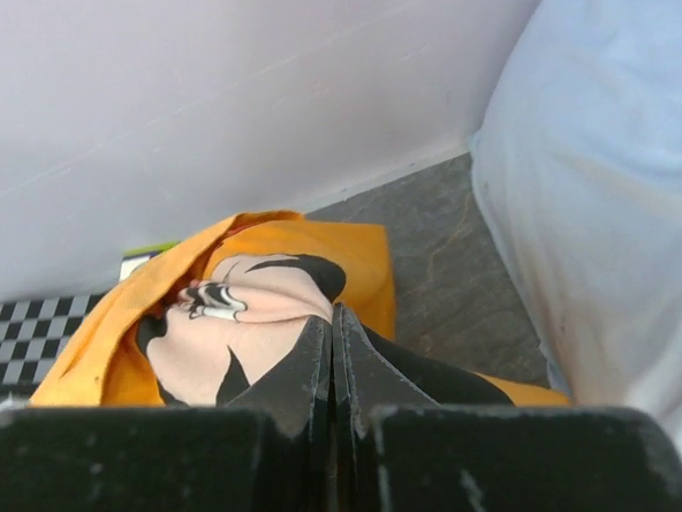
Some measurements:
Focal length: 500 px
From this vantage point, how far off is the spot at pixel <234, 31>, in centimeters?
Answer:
52.3
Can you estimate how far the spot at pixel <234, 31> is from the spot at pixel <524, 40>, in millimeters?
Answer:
294
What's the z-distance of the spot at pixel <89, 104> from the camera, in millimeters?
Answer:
572
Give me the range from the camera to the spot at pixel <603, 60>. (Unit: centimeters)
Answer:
38.3
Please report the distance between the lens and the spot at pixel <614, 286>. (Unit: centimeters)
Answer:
34.7
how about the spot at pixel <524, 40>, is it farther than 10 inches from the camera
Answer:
yes
